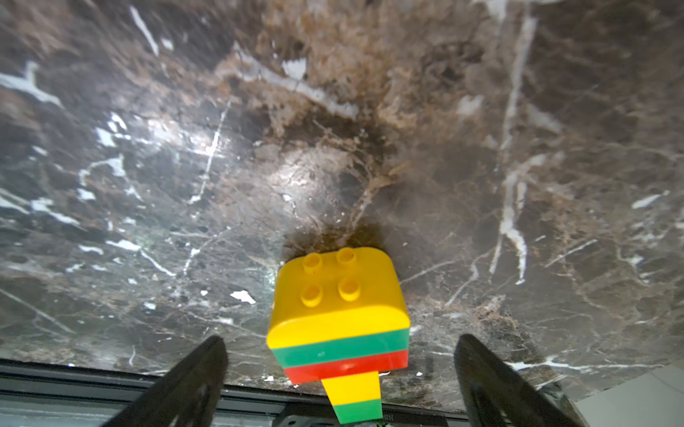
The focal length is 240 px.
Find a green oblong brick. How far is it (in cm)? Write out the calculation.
Position in the image: (390, 341)
Opposite edges: (276, 359), (408, 338)
Span in the image = √((408 - 276)² + (359 - 338)²) = 134 px
True span ≈ 6.1 cm
Depth = focal length · true span / span in the image = 240 · 6.1 / 134 = 10.9 cm
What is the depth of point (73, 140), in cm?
8.2
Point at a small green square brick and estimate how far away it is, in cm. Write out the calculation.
Position in the image: (362, 411)
Opposite edges: (336, 414), (381, 408)
Span in the image = √((381 - 336)² + (414 - 408)²) = 45 px
True span ≈ 3.2 cm
Depth = focal length · true span / span in the image = 240 · 3.2 / 45 = 17.1 cm
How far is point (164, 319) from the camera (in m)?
0.14
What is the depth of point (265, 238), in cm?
11.3
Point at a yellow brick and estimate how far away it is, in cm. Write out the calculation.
Position in the image: (319, 313)
Opposite edges: (274, 304), (399, 284)
Span in the image = √((399 - 274)² + (304 - 284)²) = 127 px
True span ≈ 5.5 cm
Depth = focal length · true span / span in the image = 240 · 5.5 / 127 = 10.4 cm
